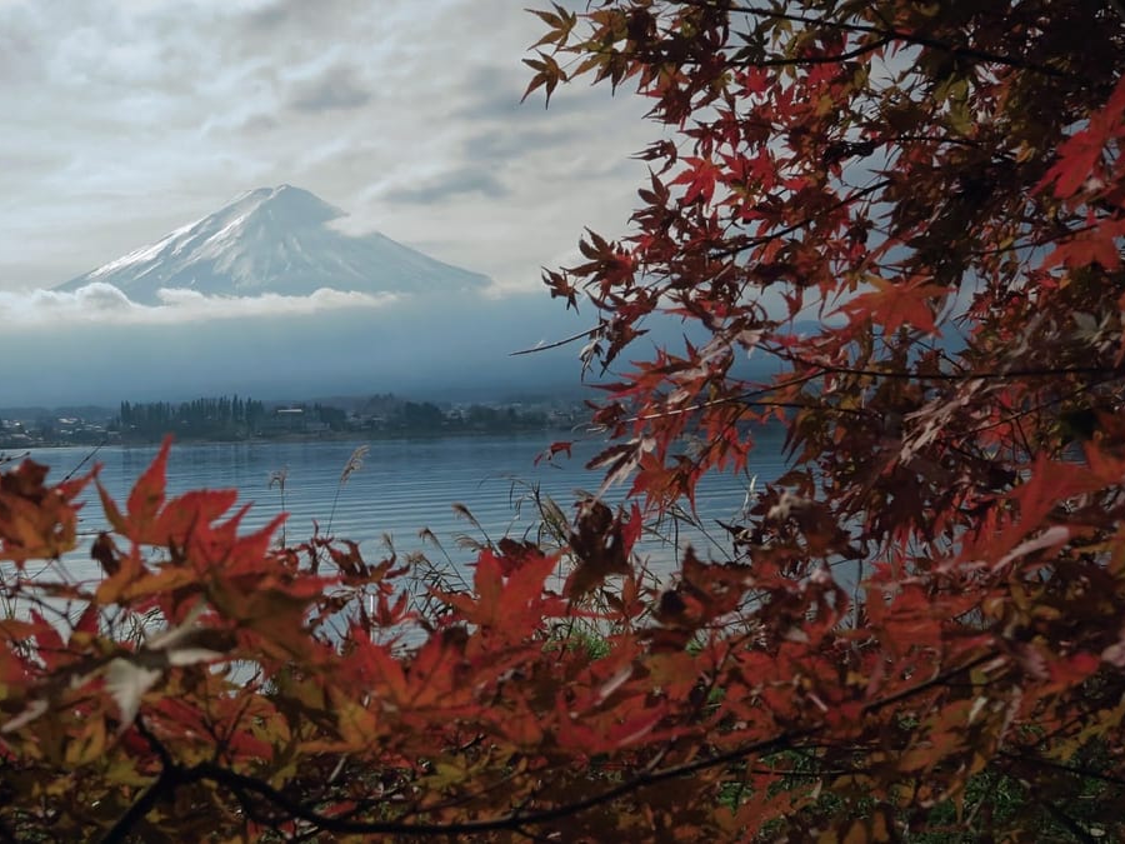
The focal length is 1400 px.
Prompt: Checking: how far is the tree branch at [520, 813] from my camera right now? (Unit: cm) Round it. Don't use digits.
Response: one hundred thirty-two centimetres

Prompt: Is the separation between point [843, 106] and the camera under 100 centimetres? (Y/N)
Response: N

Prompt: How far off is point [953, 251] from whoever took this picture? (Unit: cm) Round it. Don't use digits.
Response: one hundred fifty-two centimetres

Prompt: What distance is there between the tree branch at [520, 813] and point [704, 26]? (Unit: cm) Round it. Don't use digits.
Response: eighty-nine centimetres

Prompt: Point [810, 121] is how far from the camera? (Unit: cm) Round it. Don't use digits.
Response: one hundred sixty-seven centimetres

